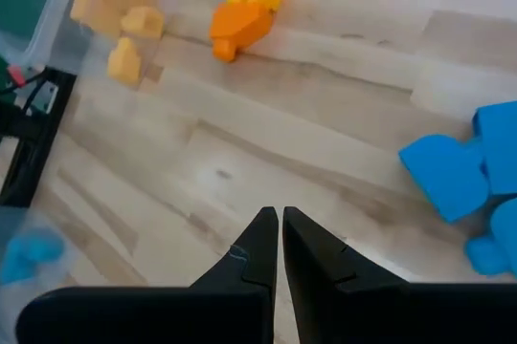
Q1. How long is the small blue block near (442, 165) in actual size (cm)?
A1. About 6.2 cm.

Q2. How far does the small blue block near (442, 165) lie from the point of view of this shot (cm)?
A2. About 23.1 cm.

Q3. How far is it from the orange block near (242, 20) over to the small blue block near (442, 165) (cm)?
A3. About 24.7 cm.

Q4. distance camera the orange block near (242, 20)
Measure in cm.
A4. About 33.9 cm.

